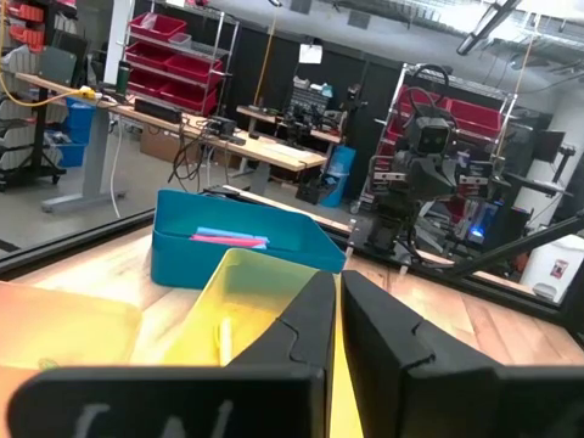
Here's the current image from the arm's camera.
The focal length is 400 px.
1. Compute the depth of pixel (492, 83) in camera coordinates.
4.51 metres
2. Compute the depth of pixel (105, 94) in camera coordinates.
2.38 metres
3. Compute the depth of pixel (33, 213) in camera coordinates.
2.51 metres
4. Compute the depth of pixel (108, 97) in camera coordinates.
2.33 metres
